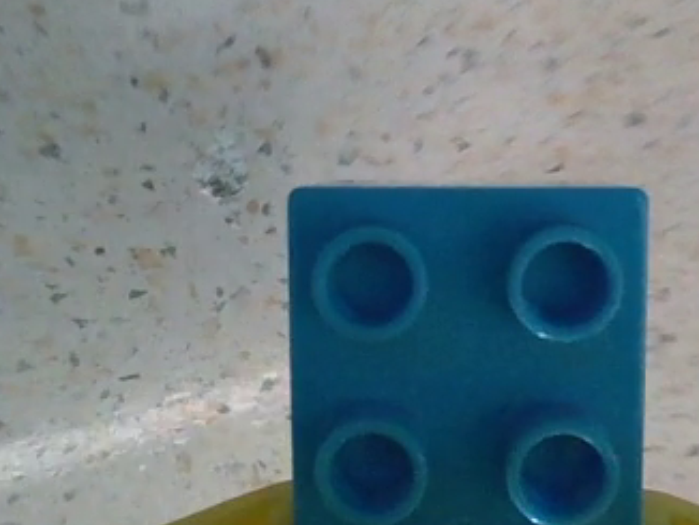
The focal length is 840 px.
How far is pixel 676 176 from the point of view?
17.0 centimetres

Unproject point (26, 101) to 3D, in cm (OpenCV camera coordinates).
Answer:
(-4.7, -2.4, 12.8)

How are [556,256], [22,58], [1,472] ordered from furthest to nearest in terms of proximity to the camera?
[1,472] > [22,58] > [556,256]

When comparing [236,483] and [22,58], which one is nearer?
[22,58]

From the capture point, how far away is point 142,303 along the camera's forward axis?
0.14m

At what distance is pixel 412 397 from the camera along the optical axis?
0.07m

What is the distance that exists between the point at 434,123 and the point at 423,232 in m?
0.08

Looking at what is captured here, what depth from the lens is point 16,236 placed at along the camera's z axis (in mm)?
134

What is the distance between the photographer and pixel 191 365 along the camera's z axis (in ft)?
0.49

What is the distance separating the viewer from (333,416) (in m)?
0.07

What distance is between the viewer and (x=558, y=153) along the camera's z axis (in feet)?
0.52

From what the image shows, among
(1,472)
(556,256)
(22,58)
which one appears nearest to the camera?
(556,256)

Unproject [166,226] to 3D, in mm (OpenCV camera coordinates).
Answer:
(-29, -6, 140)

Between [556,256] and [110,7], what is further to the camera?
[110,7]

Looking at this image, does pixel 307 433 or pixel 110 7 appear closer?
pixel 307 433

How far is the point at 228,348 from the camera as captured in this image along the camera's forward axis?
0.497ft

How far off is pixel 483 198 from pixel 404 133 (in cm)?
7.9

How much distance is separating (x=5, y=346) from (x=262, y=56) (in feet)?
0.20

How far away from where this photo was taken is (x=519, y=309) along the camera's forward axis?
0.222 ft

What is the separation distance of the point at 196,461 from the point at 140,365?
23mm

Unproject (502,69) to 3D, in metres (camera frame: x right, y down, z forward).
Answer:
(0.028, -0.035, 0.149)

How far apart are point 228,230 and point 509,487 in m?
0.09
